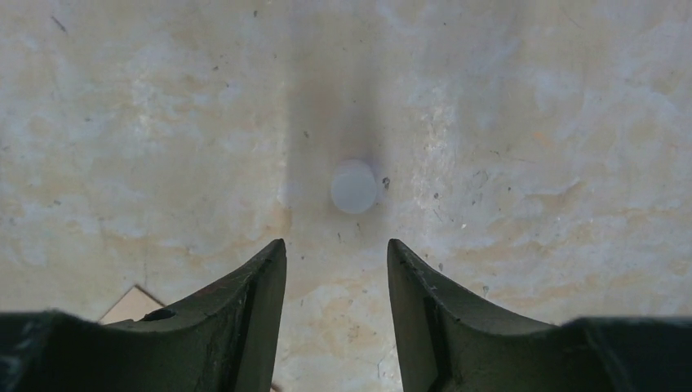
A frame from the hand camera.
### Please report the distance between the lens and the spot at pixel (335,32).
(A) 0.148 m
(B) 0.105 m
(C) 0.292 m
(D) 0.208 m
A

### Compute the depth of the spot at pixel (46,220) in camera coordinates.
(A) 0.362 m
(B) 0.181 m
B

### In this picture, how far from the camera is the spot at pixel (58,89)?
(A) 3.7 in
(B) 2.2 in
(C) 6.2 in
C

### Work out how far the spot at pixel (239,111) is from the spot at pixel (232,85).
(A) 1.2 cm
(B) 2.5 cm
A

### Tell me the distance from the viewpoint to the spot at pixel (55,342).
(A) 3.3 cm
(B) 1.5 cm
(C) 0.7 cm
A

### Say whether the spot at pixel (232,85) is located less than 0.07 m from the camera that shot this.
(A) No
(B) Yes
A

